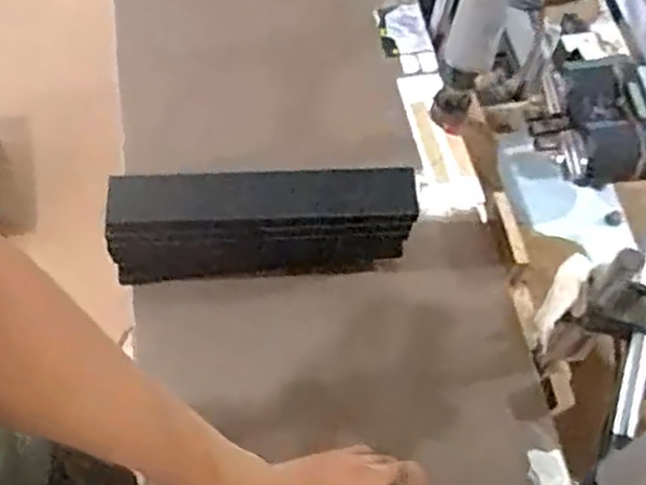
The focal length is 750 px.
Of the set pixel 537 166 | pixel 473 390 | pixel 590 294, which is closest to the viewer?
pixel 590 294

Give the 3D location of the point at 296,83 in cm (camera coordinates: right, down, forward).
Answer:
(-3.7, -18.9, 93.4)

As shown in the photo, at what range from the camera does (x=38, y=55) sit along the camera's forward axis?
85.31 inches

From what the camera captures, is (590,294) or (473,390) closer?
(590,294)

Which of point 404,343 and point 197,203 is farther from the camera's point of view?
point 404,343

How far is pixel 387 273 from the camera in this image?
2.541 ft

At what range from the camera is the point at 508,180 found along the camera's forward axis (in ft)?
3.015

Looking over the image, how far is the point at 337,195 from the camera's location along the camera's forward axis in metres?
0.687

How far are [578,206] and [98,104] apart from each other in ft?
5.354

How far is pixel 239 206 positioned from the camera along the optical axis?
0.680m

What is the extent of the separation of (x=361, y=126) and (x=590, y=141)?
244mm

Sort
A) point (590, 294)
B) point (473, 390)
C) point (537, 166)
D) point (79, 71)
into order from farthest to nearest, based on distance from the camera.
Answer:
point (79, 71), point (537, 166), point (473, 390), point (590, 294)

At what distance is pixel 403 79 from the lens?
905mm

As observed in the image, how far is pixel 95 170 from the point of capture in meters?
2.253

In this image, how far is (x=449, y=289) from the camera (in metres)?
0.770

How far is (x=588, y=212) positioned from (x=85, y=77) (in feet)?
5.418

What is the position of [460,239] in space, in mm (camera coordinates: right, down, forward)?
(137, 0, 797)

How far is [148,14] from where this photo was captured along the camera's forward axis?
958mm

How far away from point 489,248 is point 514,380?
14.6cm

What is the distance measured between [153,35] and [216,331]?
399mm

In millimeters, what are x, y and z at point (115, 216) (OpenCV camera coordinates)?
(-192, -23, 678)

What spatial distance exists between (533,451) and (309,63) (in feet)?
1.743
